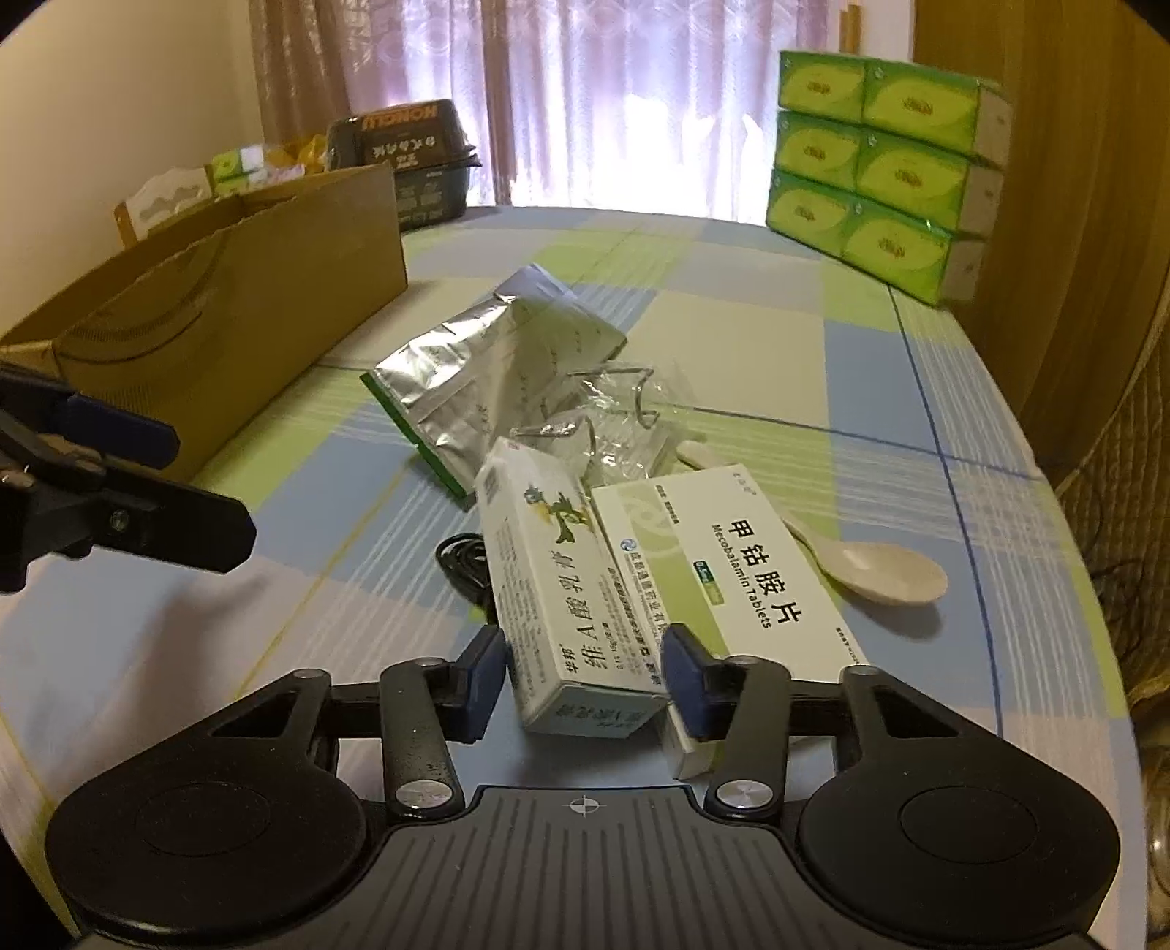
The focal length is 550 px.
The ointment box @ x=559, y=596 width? 3.9 cm
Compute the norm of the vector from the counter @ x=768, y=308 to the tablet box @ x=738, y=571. 31.8 cm
